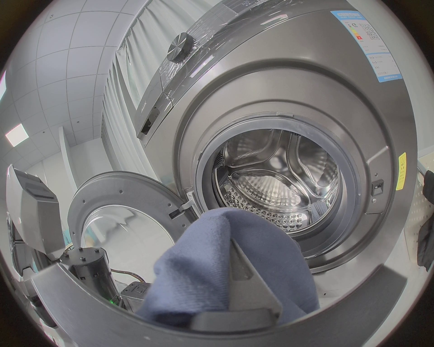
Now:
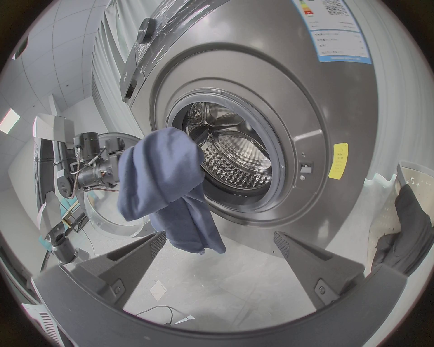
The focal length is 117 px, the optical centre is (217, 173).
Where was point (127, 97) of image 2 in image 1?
[143, 132]
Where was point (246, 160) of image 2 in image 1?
[274, 201]
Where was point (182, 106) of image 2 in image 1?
[227, 137]
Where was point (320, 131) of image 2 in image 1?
[387, 147]
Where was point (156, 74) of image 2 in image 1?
[191, 98]
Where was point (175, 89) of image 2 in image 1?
[216, 116]
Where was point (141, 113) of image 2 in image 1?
[160, 151]
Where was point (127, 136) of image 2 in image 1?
[142, 178]
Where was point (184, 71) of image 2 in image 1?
[232, 93]
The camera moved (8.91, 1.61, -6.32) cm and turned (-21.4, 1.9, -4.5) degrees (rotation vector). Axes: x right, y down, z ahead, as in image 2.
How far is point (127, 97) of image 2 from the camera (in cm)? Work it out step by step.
Match in image 1: (143, 132)
Lens distortion: too large to triangulate
Estimated depth ≈ 29.5 cm
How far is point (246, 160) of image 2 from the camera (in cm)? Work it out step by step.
Match in image 1: (274, 201)
Lens distortion: too large to triangulate
Estimated depth ≈ 56.5 cm
